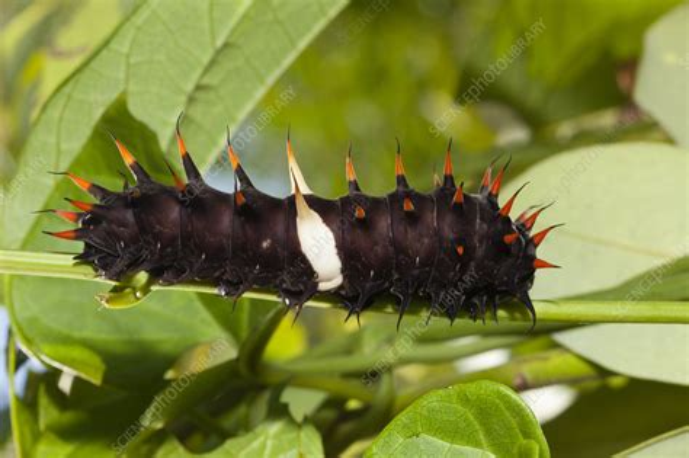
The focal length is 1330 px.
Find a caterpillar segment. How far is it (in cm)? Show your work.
Location: (316, 237)
Edge pixels: (45, 211), (551, 263)
Span in pixels = √((551 - 45)² + (263 - 211)²) = 509 px
Real span ≈ 6.5 cm
Distance from the camera = focal length × real span / span in pixels = 1330 × 6.5 / 509 = 17.0 cm
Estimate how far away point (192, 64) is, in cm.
19.1
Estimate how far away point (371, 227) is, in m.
0.172
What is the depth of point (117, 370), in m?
0.179
